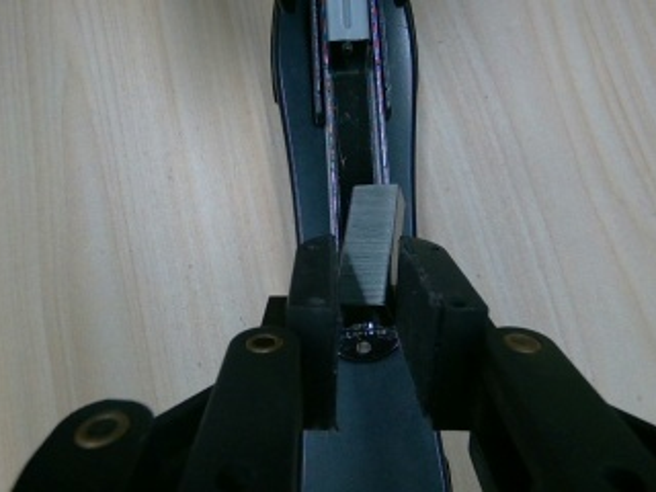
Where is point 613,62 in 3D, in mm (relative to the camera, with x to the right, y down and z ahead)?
(110, -71, 170)

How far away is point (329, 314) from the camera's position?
2.89 inches

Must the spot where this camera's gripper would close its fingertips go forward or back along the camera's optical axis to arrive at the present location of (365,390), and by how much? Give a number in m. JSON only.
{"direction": "forward", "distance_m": 0.026}

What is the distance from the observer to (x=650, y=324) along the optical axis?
0.155 metres

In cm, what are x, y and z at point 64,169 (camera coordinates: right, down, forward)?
(-10.1, -2.9, 16.9)

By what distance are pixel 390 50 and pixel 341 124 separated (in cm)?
4.1

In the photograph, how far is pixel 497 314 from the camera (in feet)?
0.515

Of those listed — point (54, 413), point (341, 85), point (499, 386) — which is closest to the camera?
point (499, 386)

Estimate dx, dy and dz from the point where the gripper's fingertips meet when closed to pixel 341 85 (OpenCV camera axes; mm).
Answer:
(-5, -53, 17)

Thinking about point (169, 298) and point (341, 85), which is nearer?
point (341, 85)

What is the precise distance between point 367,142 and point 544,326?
0.091 meters

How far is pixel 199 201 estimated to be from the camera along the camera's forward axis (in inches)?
6.53

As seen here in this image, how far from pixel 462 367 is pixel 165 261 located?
122 millimetres

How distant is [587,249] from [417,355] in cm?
11.1

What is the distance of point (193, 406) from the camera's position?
6.6cm

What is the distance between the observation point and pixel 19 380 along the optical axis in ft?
0.516

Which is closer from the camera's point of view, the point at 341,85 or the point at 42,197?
the point at 341,85

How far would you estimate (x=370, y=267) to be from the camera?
95 mm

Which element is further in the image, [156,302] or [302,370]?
[156,302]

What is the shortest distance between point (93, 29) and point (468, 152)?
0.514ft

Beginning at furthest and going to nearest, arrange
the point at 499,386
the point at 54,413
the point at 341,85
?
the point at 54,413 > the point at 341,85 > the point at 499,386

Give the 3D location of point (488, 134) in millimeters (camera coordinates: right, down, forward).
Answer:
(60, -42, 167)

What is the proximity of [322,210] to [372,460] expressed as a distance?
80 mm

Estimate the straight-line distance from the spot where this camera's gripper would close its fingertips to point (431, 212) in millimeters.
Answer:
62

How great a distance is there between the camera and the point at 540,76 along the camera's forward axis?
0.558 feet

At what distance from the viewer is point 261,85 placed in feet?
0.567

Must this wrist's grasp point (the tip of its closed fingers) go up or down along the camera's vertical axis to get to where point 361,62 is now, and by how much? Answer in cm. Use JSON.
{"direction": "up", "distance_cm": 6.1}
